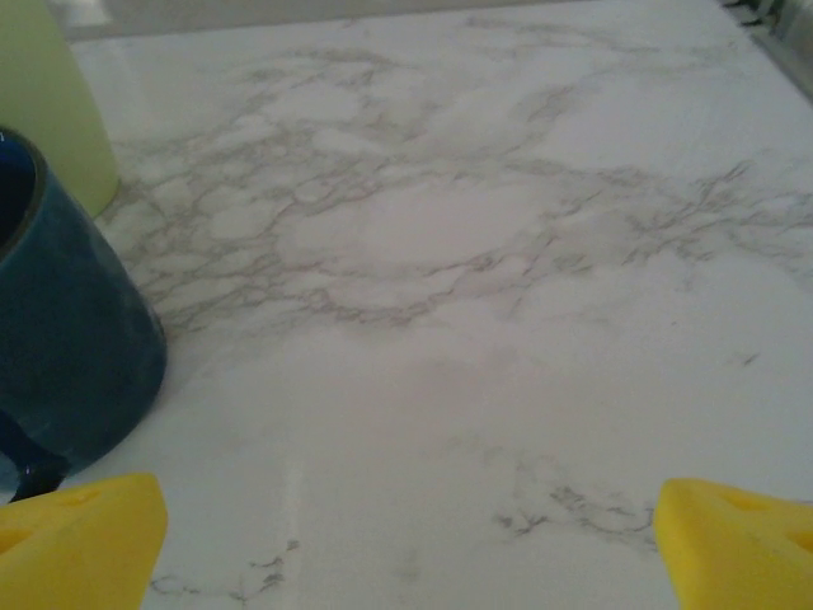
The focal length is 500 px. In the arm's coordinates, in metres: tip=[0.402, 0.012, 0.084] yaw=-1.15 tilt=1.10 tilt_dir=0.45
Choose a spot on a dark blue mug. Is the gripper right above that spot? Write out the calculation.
Dark blue mug: at (62, 331)
Where the gripper would land: (421, 574)
Error right in the image ≈ -0.097 m
Error up in the image ≈ 0.049 m
Image right, in the arm's axes = (cos(yaw), sin(yaw)) = (cos(-1.15), sin(-1.15)) = (0.408, -0.913)
Image up, in the arm's axes = (-sin(yaw), cos(yaw)) = (0.913, 0.408)
Move = error right × image right + error up × image up = -0.097 × (0.408, -0.913) + 0.049 × (0.913, 0.408) = (0.005, 0.109) m
Target = tip + move = (0.402, 0.012) + (0.005, 0.109) = (0.407, 0.121) m
Length of the move = √(0.005² + 0.109²) = 0.109 m
Lined up (within 0.02 m)? 0.109 ≥ 0.02, so no
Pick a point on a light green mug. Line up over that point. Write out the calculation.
Light green mug: at (51, 115)
Where the gripper would land: (421, 574)
Error right in the image ≈ -0.147 m
Error up in the image ≈ 0.154 m
Image right, in the arm's axes = (cos(yaw), sin(yaw)) = (cos(-1.15), sin(-1.15)) = (0.408, -0.913)
Image up, in the arm's axes = (-sin(yaw), cos(yaw)) = (0.913, 0.408)
Move = error right × image right + error up × image up = -0.147 × (0.408, -0.913) + 0.154 × (0.913, 0.408) = (0.081, 0.197) m
Target = tip + move = (0.402, 0.012) + (0.081, 0.197) = (0.483, 0.209) m
Length of the move = √(0.081² + 0.197²) = 0.213 m
Lined up before the move (within 0.02 m)? 0.213 ≥ 0.02, so no
